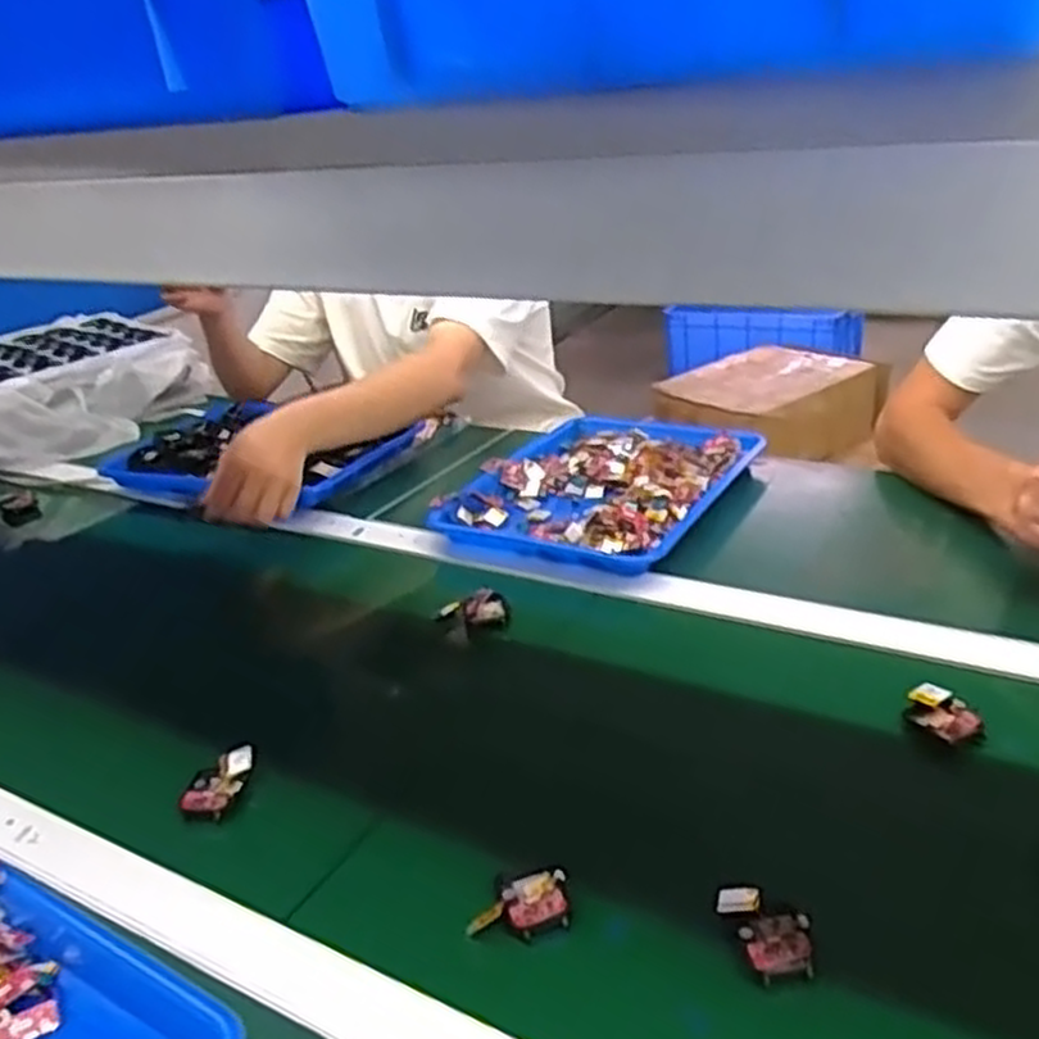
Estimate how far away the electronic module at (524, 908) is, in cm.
53.4
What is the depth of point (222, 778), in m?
0.64
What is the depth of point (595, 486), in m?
0.98
